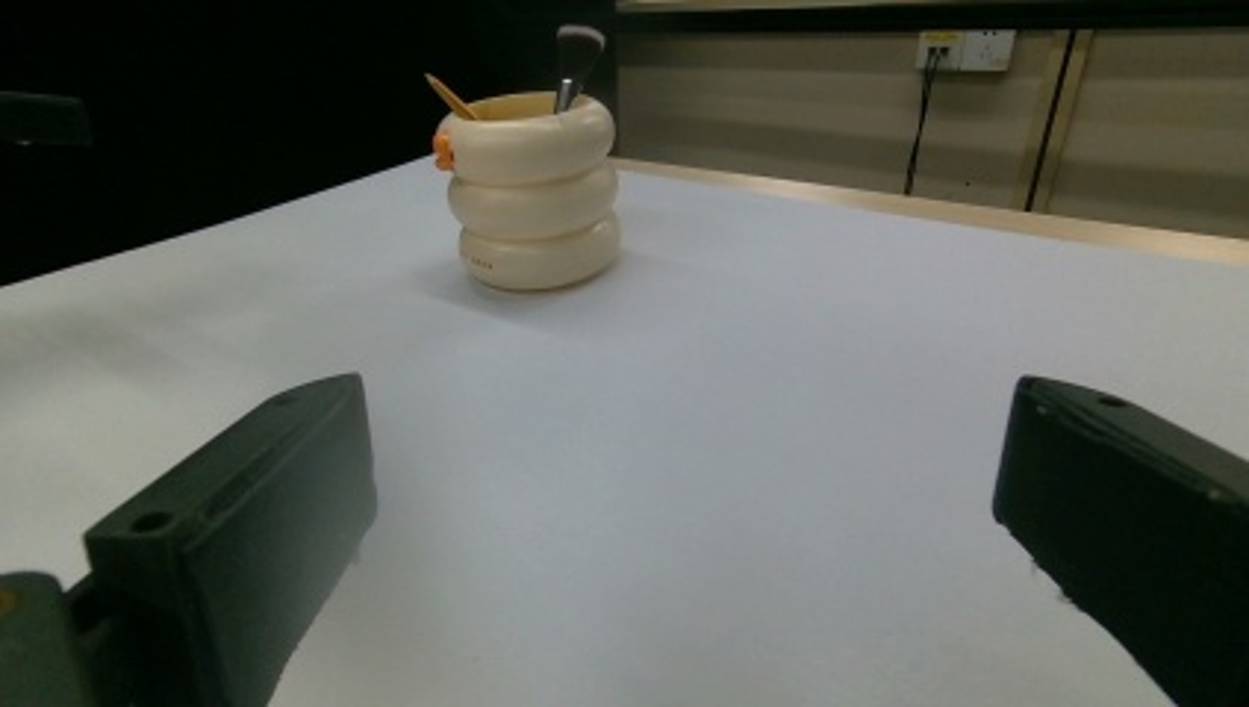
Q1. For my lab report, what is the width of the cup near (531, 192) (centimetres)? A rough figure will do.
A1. about 10 cm

